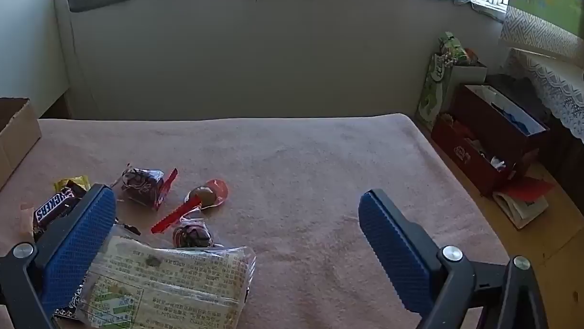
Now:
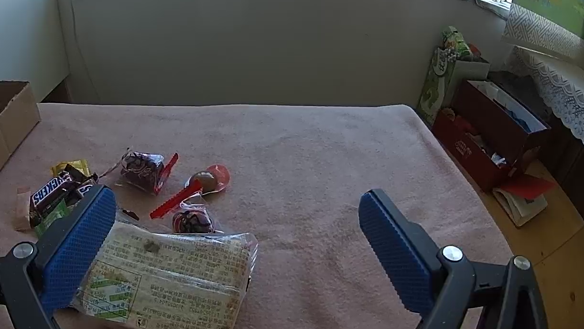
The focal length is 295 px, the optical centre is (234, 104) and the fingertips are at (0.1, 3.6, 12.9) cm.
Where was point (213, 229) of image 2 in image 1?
[212, 243]
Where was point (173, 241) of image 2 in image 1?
[173, 255]
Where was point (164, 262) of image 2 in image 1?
[165, 276]
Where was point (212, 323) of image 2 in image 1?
out of view
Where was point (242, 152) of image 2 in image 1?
[240, 166]
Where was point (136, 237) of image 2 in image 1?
[138, 252]
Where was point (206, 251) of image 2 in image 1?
[205, 264]
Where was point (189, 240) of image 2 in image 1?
[189, 254]
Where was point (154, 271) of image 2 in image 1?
[156, 284]
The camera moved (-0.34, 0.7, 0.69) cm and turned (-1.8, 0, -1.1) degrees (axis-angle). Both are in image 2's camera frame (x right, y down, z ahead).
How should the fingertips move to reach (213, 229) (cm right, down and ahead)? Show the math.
In image 1: (212, 243)
Lens distortion: too large to triangulate
Estimated depth ≈ 22.1 cm
Right of the camera ≈ -1.7 cm
Down from the camera ≈ 10.0 cm
Offset = (right, down, depth) − fingertips = (-1.7, 10.0, 22.1) − (0.1, 3.6, 12.9) = (-1.8, 6.4, 9.2) cm
Would closing now pinch that exact spot? no
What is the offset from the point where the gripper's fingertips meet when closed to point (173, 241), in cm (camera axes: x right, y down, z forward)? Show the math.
In image 1: (173, 255)
Lens distortion: too large to triangulate
Estimated depth ≈ 17.4 cm
Right of the camera ≈ -4.0 cm
Down from the camera ≈ 8.9 cm
Offset = (right, down, depth) − fingertips = (-4.0, 8.9, 17.4) − (0.1, 3.6, 12.9) = (-4.1, 5.3, 4.5) cm
Would closing now pinch that exact spot? no
